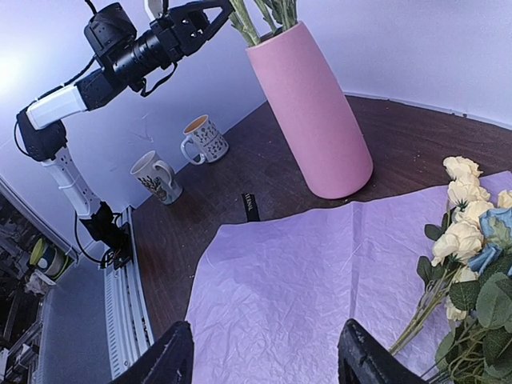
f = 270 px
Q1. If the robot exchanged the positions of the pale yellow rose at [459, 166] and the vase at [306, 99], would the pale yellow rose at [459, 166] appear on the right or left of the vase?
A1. left

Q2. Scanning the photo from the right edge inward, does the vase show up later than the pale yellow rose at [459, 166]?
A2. yes

